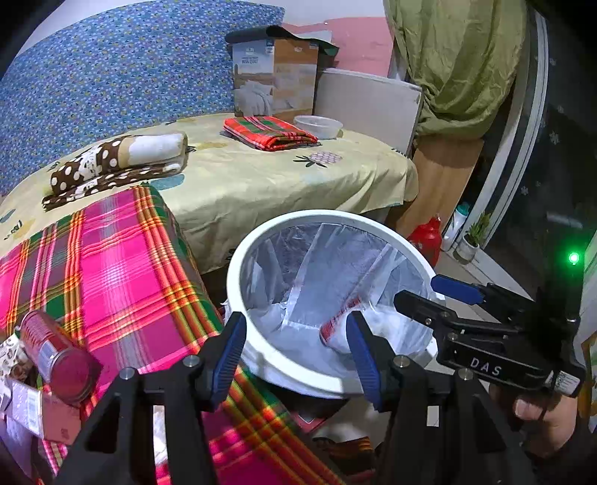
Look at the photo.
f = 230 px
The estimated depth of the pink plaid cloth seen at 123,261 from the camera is 21 centimeters.
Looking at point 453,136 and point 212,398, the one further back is point 453,136.
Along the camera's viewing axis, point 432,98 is 65 centimeters out.
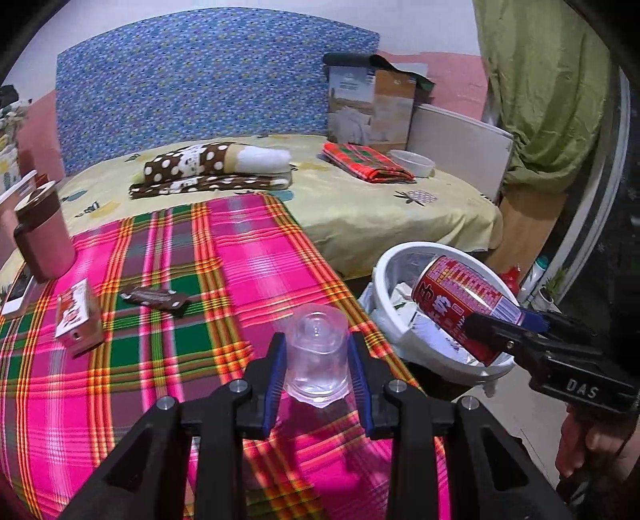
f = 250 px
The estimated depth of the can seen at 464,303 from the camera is 15 centimeters.
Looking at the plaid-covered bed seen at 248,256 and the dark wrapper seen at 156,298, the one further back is the plaid-covered bed.
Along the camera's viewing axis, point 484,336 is 13 centimeters out.
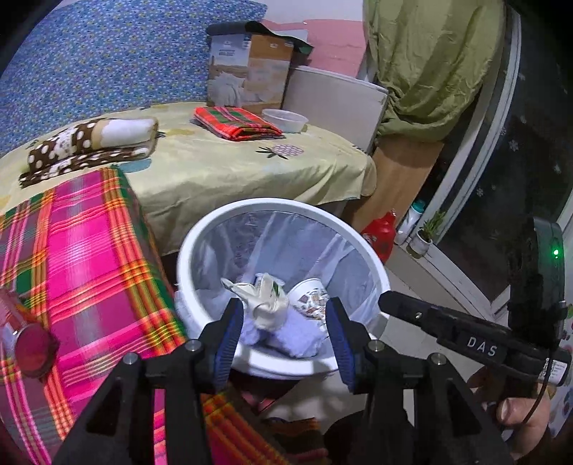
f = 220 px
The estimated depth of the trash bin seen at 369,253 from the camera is 28 centimeters.
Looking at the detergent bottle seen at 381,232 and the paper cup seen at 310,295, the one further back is the detergent bottle.
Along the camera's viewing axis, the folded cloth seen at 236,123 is 71 centimeters out.
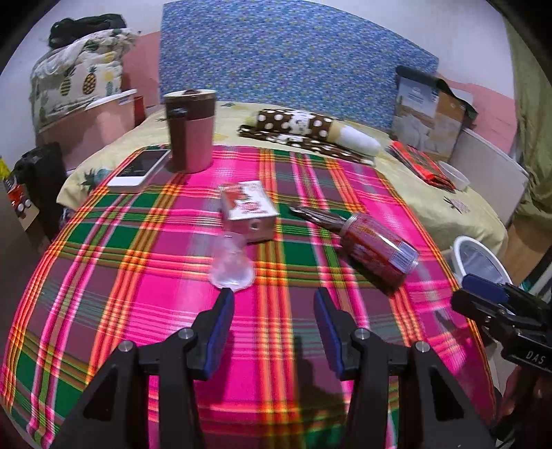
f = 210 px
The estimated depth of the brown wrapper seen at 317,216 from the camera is 27 centimeters.
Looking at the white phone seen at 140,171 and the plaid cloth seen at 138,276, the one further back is the white phone.
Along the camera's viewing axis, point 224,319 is 9 centimeters out.
